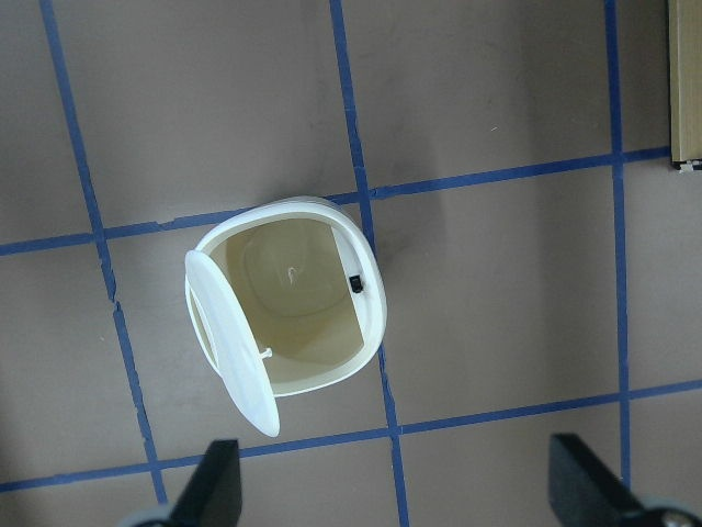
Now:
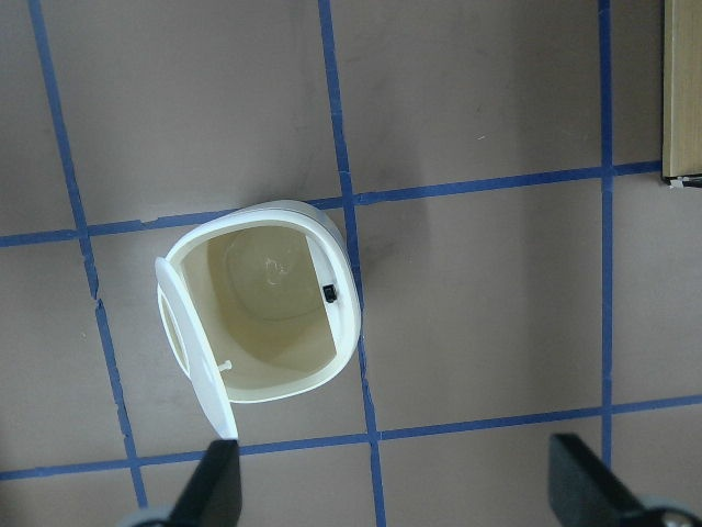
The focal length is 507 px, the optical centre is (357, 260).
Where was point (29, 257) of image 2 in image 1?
[45, 262]
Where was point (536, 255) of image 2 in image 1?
[551, 243]
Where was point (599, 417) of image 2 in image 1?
[617, 403]
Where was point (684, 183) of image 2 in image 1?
[695, 167]
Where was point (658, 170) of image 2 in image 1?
[667, 156]
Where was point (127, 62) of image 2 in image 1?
[141, 64]
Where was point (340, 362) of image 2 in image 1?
[368, 353]
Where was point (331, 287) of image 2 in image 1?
[358, 277]
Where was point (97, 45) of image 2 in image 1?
[110, 48]
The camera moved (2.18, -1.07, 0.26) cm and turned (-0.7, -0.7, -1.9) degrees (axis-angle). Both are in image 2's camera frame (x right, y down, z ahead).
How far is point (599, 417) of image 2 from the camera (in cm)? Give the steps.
Match in image 1: (617, 403)
Lens distortion: small
Corrected for the turn = (617, 403) rotated by (0.7, 0.7, 1.9) degrees = (619, 406)
Parallax in x = 619 - 599 = 20 px
Pixels from centre = 619 - 357 = 262 px
Depth = (focal length * move right - pixels from centre * move ahead) / parallax = (507 * 2.18 - 262 * 0.26) / 20 = (1105.26 - 68.12) / 20 = 1037.14 / 20 = 51.9 cm
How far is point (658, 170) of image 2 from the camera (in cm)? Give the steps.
Match in image 1: (667, 156)
Lens distortion: small
Corrected for the turn = (667, 156) rotated by (0.7, 0.7, 1.9) degrees = (680, 159)
Parallax in x = 680 - 658 = 22 px
Pixels from centre = 680 - 357 = 323 px
Depth = (focal length * move right - pixels from centre * move ahead) / parallax = (507 * 2.18 - 323 * 0.26) / 22 = (1105.26 - 83.98) / 22 = 1021.28 / 22 = 46.4 cm
